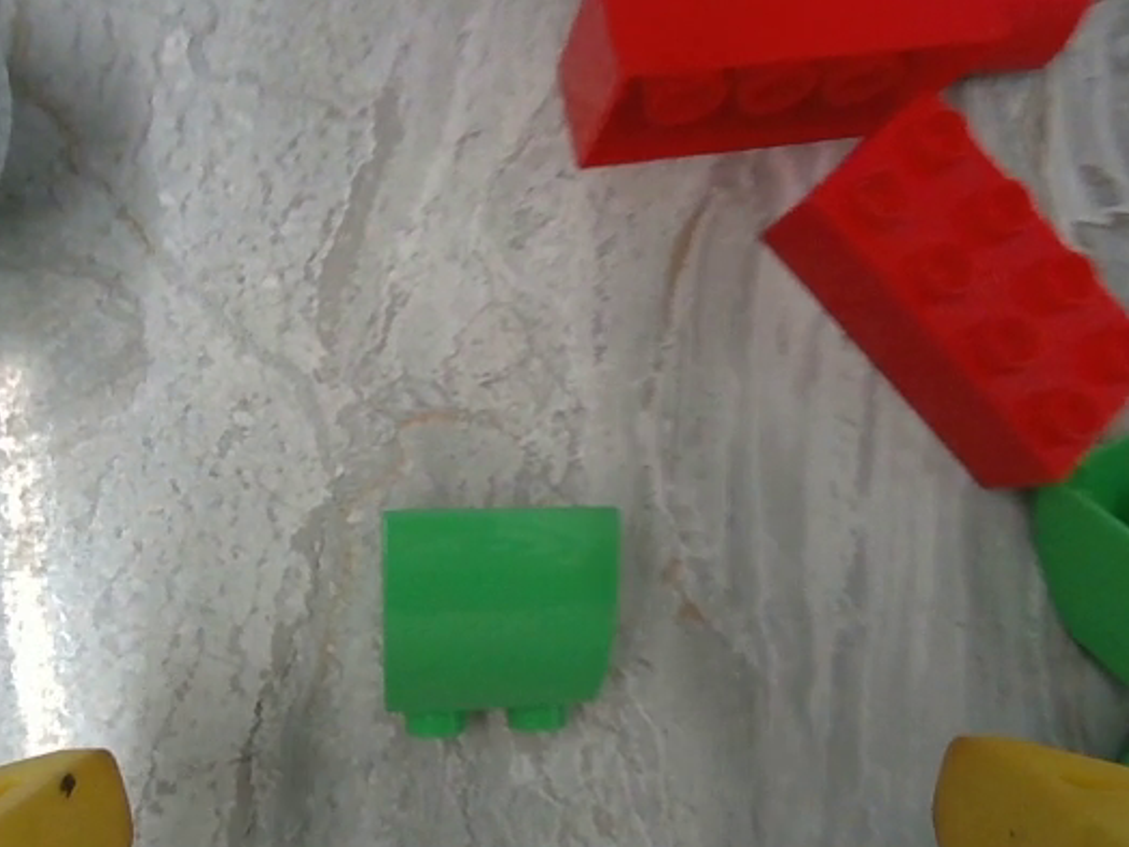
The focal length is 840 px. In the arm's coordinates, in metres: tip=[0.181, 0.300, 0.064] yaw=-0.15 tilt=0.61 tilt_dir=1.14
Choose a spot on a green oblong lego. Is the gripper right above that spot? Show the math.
Green oblong lego: pixel (500, 595)
Spot straight below the gripper: (480, 721)
Gap right in the picture ≈ -0.001 m
Gap up in the picture ≈ 0.020 m
Picture right, in the arm's axes = (cos(yaw), sin(yaw)) = (cos(-0.15), sin(-0.15)) = (0.989, -0.149)
Picture up, in the arm's axes = (-sin(yaw), cos(yaw)) = (0.149, 0.989)
Move = gap right * picture right + gap up * picture up = -0.001 * (0.989, -0.149) + 0.020 * (0.149, 0.989) = (0.002, 0.020) m
New position = tip + move = (0.181, 0.300) + (0.002, 0.020) = (0.183, 0.320) m
Length of the move = sqrt(0.002^2 + 0.020^2) = 0.02010 m
Lined up (within 0.02 m)? 0.02010 >= 0.02, so no
